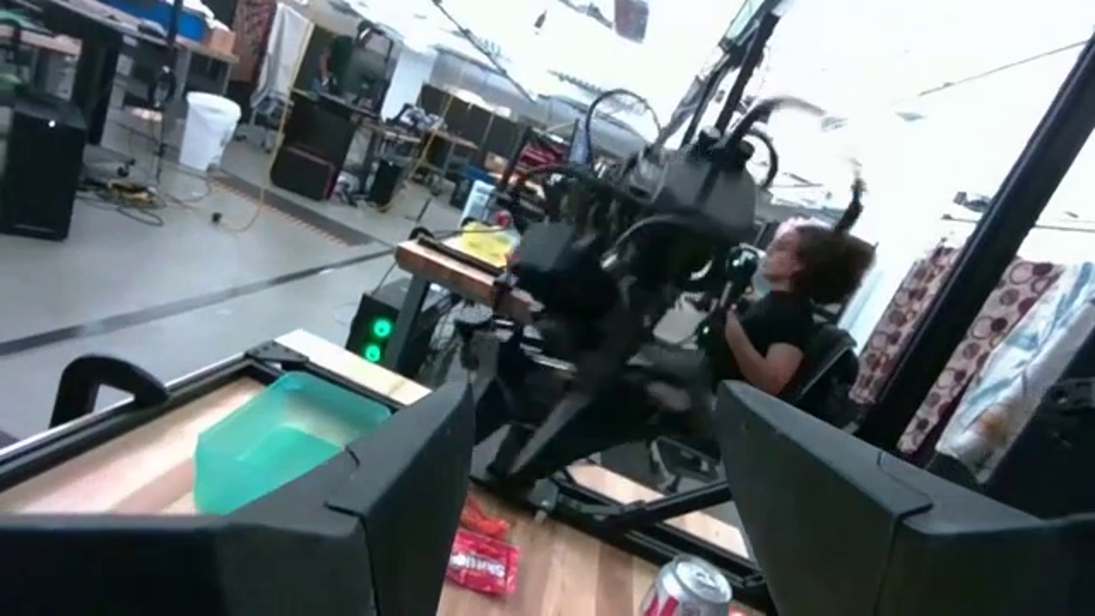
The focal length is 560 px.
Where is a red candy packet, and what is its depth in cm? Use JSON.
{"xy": [485, 556], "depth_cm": 56.7}
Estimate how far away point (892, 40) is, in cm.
412.2
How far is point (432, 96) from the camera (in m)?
5.413
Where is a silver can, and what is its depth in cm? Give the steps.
Location: (690, 591)
Opposite edges: (652, 586), (729, 586)
Apparent size = 729 - 652 = 77 px
Physical size ≈ 6.7 cm
Distance from the camera = focal length · physical size / apparent size = 560 · 6.7 / 77 = 48.7 cm
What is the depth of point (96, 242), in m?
2.926
